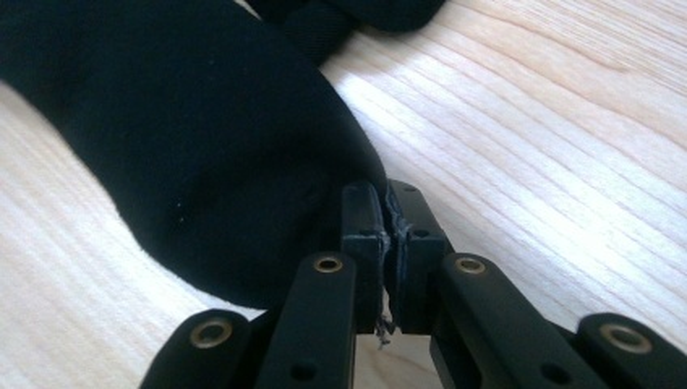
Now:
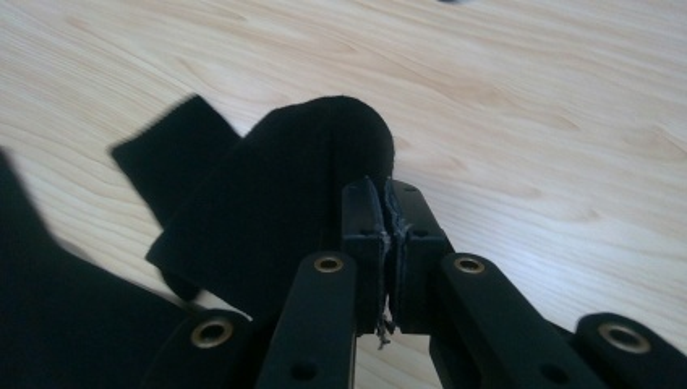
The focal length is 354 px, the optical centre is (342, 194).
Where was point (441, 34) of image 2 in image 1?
out of view
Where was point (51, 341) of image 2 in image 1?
[184, 99]
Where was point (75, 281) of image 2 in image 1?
[213, 29]
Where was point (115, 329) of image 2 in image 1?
[273, 97]
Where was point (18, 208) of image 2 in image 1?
out of view
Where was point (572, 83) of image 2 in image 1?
out of view
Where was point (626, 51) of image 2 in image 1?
out of view
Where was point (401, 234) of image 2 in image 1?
on the gripper
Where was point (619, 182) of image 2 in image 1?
out of view
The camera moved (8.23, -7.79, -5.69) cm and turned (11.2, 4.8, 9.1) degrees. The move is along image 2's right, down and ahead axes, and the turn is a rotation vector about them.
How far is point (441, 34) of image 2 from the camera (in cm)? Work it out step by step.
Match in image 1: out of view, so can't triangulate
Depth: about 26.9 cm
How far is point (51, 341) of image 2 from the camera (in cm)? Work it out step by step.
Match in image 1: (184, 99)
Lens distortion: small
Without the rotation = (184, 99) rotated by (-11.2, -4.8, -9.1) degrees = (144, 196)
Shift in y = 196 - 341 = -145 px
Pixels from centre = 196 - 194 = 2 px
Depth = (focal length * move down - pixels from centre * move ahead) / shift = (354 * (-7.79) - 2 * (-5.69)) / (-145) = (-2757.66 - (-11.38)) / (-145) = -2746.28 / (-145) = 18.9 cm
